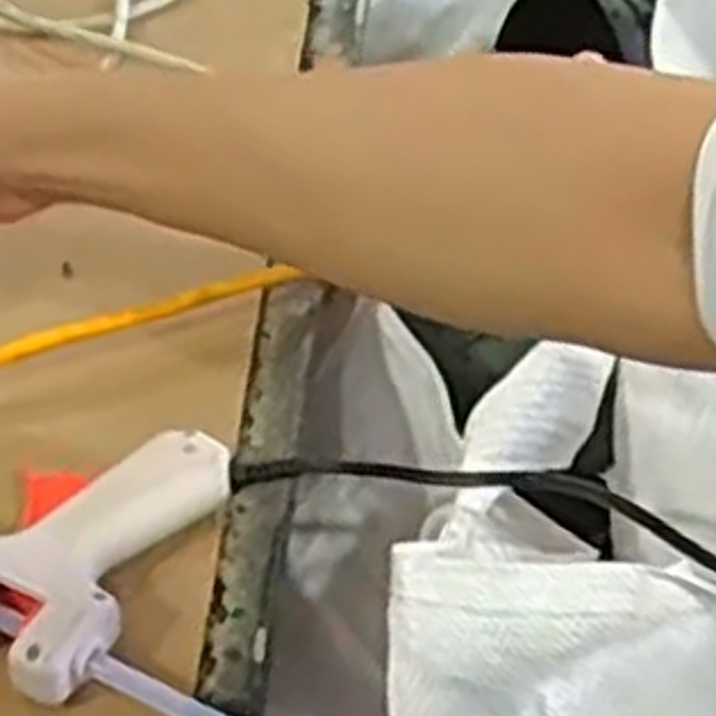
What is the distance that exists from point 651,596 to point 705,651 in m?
0.03

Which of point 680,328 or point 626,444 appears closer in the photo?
point 680,328

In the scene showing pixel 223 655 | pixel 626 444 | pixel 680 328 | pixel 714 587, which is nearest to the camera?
pixel 680 328

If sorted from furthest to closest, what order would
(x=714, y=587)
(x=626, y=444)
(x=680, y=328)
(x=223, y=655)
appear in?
(x=626, y=444) → (x=223, y=655) → (x=714, y=587) → (x=680, y=328)

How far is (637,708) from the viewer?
0.46 metres

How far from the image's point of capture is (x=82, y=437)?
1.914ft

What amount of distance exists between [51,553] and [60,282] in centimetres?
19.1

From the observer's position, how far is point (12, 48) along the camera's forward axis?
839 mm

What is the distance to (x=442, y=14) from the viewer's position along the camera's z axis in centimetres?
126.2

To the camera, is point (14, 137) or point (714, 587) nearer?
point (714, 587)

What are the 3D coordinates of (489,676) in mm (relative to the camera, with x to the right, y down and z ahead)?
(39, 93, 447)

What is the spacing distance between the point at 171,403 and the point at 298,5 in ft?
1.22

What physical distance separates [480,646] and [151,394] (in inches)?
8.10

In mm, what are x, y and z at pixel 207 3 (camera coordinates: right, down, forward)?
(-93, -219, 881)

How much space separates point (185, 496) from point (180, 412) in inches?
3.12

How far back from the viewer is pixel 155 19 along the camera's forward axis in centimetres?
85.5

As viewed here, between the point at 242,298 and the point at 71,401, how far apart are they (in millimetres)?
83

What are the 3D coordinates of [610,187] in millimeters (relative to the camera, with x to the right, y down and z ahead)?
(68, -46, 389)

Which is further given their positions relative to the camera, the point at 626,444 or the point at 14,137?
the point at 626,444

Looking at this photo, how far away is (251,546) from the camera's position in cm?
53.0

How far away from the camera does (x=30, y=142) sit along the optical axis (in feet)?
1.65

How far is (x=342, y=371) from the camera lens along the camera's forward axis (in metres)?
0.66

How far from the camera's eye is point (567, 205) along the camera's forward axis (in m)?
0.40
